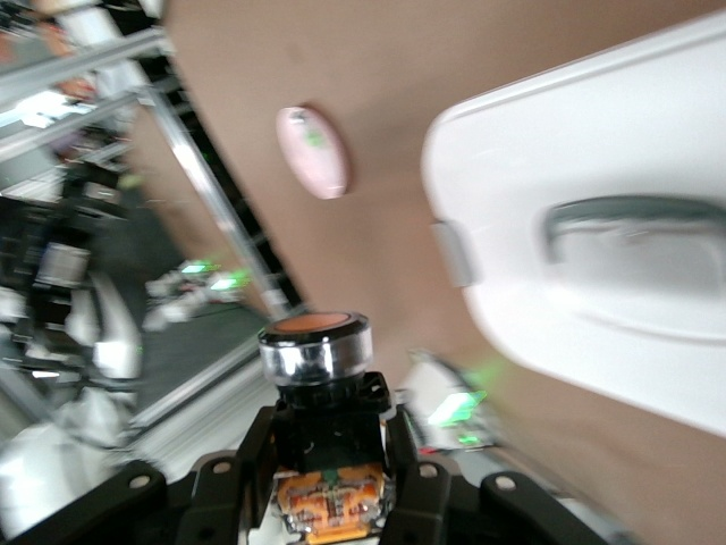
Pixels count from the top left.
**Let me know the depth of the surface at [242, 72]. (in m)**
0.901 m

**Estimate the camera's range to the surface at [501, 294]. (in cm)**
36.2 cm

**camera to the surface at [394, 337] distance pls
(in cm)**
105.8 cm

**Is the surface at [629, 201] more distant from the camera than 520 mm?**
no

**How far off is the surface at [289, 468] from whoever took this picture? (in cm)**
13.8 cm

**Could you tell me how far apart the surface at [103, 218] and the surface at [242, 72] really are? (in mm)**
660 mm

